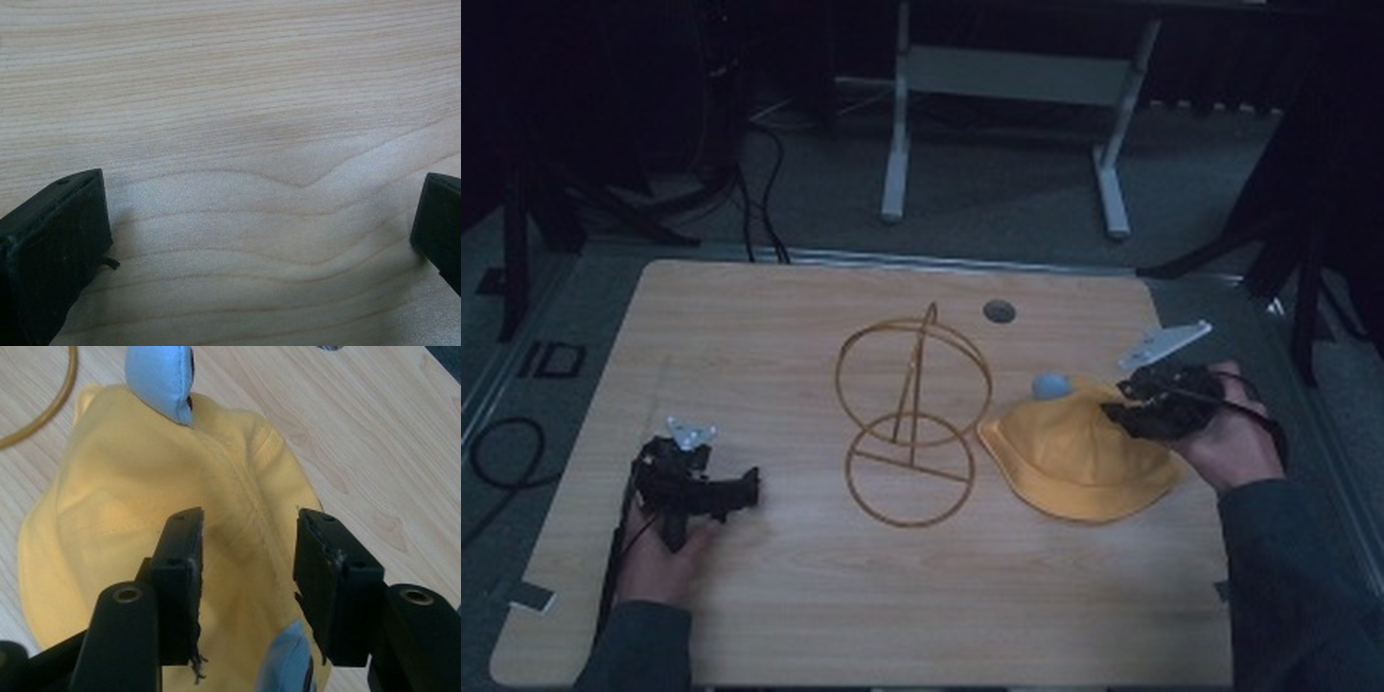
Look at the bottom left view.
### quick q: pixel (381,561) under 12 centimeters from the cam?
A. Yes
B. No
B

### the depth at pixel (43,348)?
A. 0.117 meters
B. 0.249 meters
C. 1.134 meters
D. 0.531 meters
B

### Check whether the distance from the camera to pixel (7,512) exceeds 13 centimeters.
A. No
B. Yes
B

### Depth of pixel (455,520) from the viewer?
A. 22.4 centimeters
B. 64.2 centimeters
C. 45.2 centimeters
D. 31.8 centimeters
D

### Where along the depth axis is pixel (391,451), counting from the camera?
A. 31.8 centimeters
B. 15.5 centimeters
A

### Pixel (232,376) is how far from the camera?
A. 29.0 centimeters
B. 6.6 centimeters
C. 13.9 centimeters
A

